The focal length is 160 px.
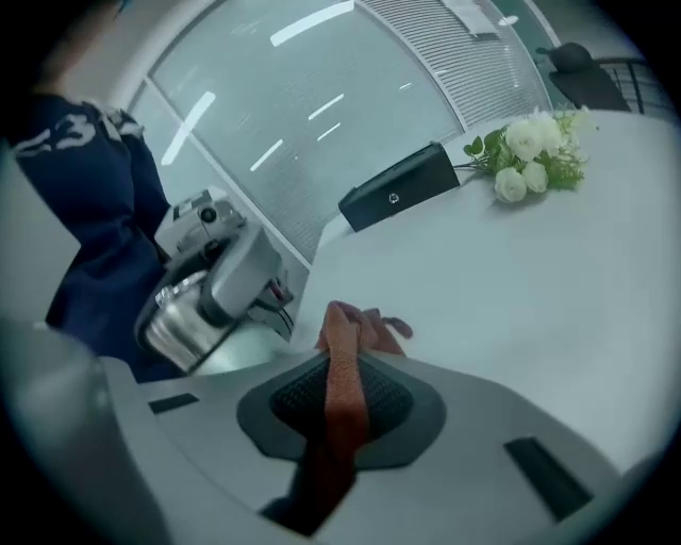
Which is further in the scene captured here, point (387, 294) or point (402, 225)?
point (402, 225)

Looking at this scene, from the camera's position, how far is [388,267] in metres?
0.210

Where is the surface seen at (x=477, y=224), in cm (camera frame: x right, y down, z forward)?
(15.6, -5.6, 15.3)

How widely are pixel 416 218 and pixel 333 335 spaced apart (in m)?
0.241

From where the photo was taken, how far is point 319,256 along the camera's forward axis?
45.5 centimetres

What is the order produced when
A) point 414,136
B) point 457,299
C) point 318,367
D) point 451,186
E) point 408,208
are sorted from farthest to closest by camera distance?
1. point 414,136
2. point 408,208
3. point 451,186
4. point 457,299
5. point 318,367

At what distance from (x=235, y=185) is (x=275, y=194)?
0.716 feet

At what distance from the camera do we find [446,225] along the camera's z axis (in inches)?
7.48

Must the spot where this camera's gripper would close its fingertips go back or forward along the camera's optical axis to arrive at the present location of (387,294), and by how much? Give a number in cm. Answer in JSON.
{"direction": "forward", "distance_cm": 7.1}

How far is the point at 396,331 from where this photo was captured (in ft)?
0.446

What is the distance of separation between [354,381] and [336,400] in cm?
1.5

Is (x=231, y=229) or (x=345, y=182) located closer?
(x=231, y=229)

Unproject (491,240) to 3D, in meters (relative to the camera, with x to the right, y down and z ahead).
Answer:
(0.149, -0.032, 0.128)

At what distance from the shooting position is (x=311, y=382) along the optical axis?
0.245 ft

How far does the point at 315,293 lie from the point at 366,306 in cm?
13.1

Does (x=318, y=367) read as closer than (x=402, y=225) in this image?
Yes

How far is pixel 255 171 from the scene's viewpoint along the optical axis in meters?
0.664

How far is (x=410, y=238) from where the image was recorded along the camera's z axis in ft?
0.736

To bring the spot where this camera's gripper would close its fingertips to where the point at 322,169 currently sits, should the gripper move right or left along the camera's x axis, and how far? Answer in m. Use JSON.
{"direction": "left", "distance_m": 0.090}

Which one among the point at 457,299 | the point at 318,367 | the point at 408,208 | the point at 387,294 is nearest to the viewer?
the point at 318,367

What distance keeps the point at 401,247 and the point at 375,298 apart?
9.0 cm

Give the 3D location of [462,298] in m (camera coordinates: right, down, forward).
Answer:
(0.099, 0.022, 0.116)

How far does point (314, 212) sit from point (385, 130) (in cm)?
52.4

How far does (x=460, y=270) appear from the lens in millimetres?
134

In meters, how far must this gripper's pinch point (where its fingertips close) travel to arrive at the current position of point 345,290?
0.134

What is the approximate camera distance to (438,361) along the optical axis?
96 millimetres

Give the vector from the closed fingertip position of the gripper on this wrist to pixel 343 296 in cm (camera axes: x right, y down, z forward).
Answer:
(0.6, -1.8, 12.2)
